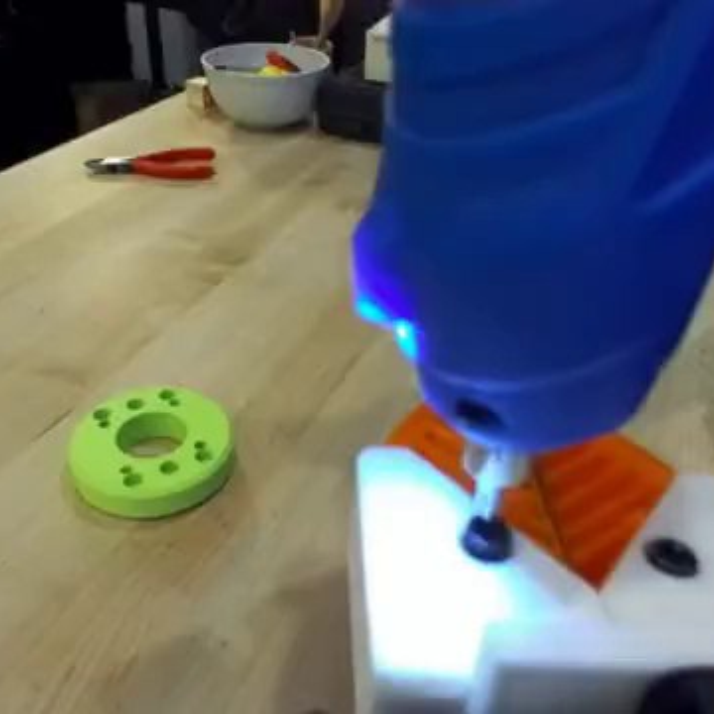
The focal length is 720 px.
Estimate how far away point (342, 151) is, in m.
0.818
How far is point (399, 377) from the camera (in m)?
0.477
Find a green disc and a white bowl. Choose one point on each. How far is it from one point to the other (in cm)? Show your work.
Green disc: at (141, 484), depth ≈ 36.5 cm
White bowl: at (264, 102), depth ≈ 81.9 cm
Gap in the image plane ≈ 35.9 cm
Depth gap = 81.9 − 36.5 = 45.4 cm
Distance = √(gap in the image plane² + depth gap²) = √(35.9² + 45.4²) = 57.9 cm
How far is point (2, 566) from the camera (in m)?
0.345
